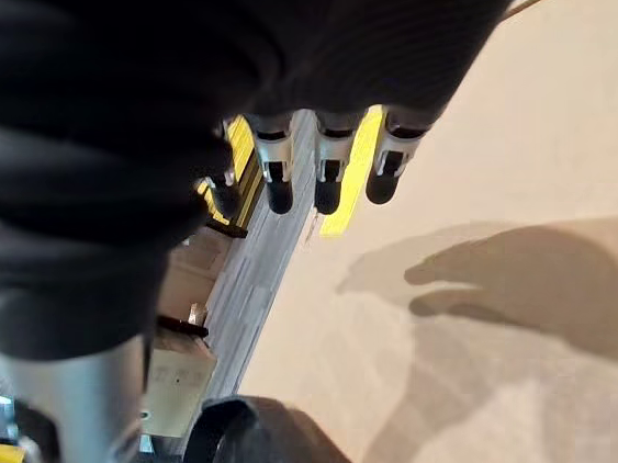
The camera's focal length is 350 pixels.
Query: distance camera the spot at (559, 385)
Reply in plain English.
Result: The spot at (559, 385) sits 0.132 m from the camera.
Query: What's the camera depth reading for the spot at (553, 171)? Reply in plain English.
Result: Along the camera's viewing axis, the spot at (553, 171) is 0.178 m out.
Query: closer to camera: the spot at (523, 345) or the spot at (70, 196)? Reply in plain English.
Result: Of the two, the spot at (523, 345) and the spot at (70, 196), the one nearest the camera is the spot at (70, 196).
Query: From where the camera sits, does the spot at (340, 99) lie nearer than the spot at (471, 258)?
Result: Yes.
